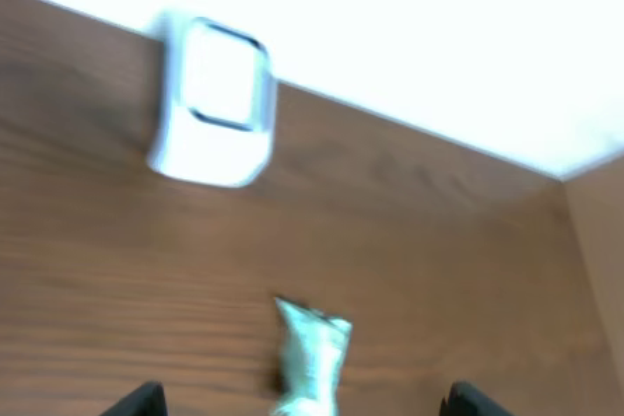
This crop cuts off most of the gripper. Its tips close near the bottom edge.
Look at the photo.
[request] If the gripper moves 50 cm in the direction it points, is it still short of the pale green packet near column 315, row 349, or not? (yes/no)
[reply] no
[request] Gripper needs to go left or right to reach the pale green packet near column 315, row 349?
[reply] right
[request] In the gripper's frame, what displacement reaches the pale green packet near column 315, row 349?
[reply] right by 1.3 cm, down by 19.2 cm and forward by 25.8 cm
